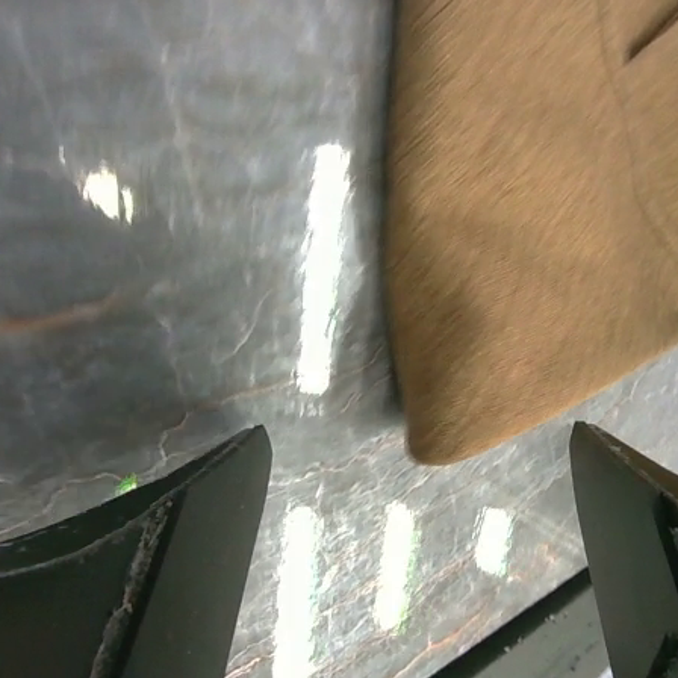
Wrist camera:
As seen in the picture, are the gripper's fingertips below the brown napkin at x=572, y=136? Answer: yes
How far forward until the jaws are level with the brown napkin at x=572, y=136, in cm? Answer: 9.8
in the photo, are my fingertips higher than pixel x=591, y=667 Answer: yes
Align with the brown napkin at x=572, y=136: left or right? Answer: right
